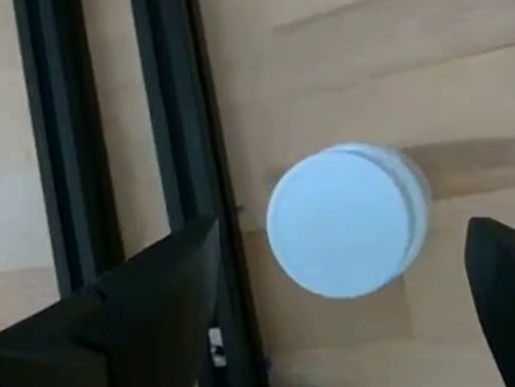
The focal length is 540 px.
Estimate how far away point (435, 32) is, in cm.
19.2
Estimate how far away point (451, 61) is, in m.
0.191
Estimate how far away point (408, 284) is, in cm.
19.5
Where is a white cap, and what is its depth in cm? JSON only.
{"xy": [349, 196], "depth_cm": 13.6}
